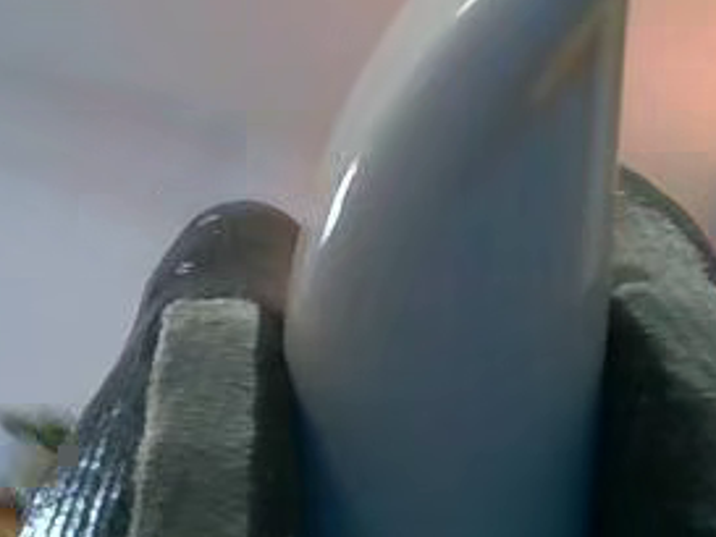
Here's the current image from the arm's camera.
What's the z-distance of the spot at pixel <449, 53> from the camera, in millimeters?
Somewhere near 60 mm.
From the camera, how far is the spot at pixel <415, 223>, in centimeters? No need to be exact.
I'd estimate 6 cm.
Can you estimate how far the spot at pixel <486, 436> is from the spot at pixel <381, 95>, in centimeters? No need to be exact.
2 cm or so.
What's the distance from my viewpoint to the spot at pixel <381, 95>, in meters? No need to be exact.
0.06 m from the camera.
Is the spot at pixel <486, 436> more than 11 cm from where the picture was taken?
no
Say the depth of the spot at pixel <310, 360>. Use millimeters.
It's about 66 mm away.
